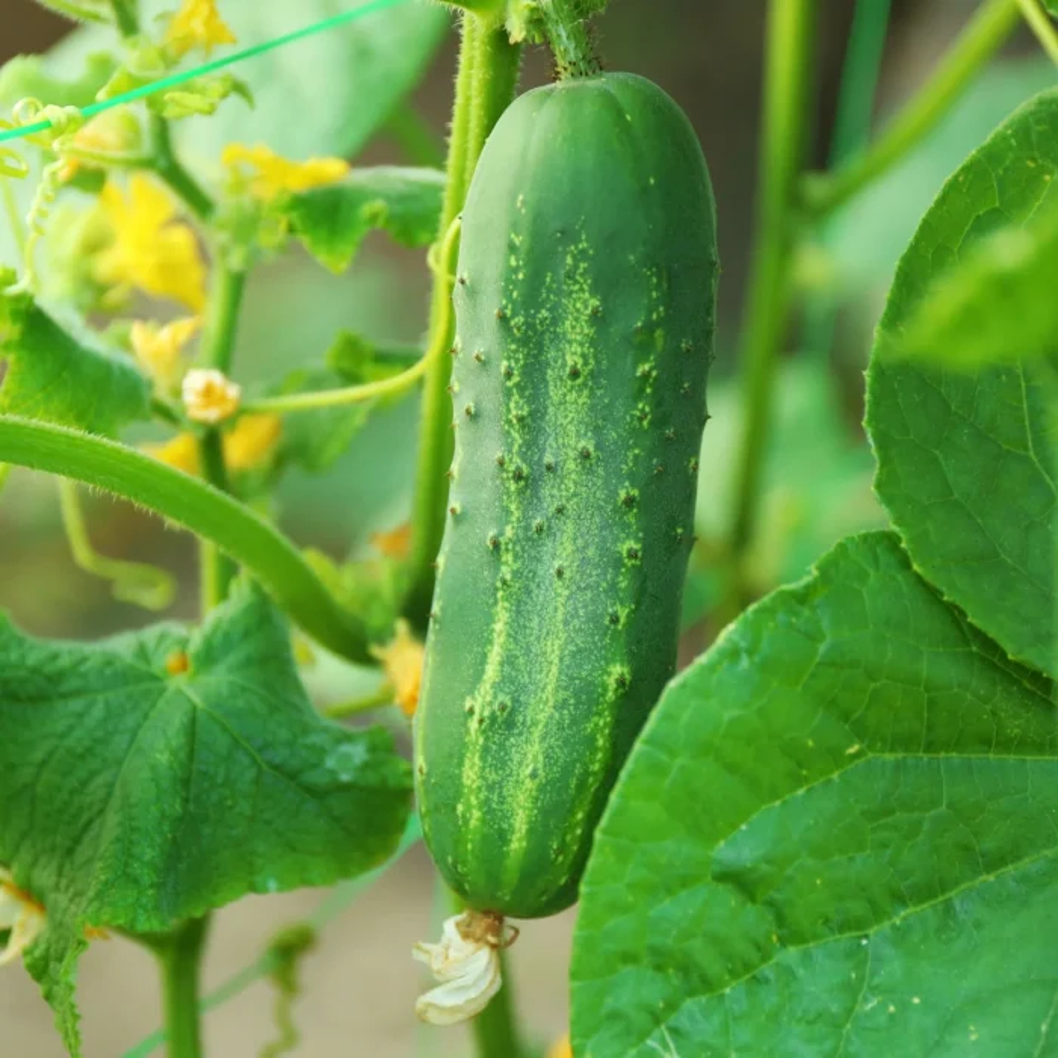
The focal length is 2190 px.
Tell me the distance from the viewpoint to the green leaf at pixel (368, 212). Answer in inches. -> About 14.8 inches.
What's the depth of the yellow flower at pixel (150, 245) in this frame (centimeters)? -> About 41.9 centimeters.
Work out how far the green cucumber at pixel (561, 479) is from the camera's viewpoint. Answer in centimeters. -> About 31.6 centimeters.
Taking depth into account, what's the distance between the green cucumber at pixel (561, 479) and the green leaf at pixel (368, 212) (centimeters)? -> About 8.2 centimeters.
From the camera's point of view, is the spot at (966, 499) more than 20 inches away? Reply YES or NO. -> NO.
